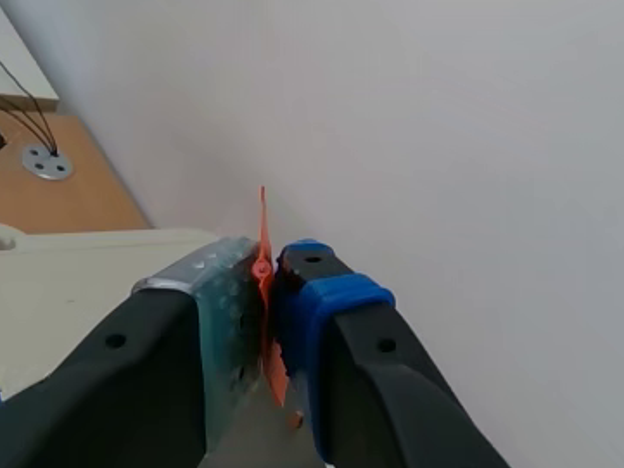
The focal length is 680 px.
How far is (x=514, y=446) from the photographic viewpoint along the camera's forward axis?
642mm

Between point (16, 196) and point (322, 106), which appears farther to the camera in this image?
point (16, 196)

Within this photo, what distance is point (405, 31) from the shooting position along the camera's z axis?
0.684 m

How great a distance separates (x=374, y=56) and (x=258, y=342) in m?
0.622

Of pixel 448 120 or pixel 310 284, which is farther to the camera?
pixel 448 120

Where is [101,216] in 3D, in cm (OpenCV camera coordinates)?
(-29.1, -2.4, 94.9)

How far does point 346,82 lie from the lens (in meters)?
0.738

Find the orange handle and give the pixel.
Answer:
(267, 256)

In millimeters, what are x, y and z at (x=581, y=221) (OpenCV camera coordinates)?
(237, -11, 585)

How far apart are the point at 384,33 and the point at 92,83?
541 millimetres

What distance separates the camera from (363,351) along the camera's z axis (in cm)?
8.9

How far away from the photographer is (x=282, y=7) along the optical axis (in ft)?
2.581

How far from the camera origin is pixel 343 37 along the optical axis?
0.736m

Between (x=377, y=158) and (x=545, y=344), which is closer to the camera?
(x=545, y=344)

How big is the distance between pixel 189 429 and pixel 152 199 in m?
0.906

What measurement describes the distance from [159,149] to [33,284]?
480 millimetres

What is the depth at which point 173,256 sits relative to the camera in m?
0.605

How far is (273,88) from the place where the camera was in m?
0.807
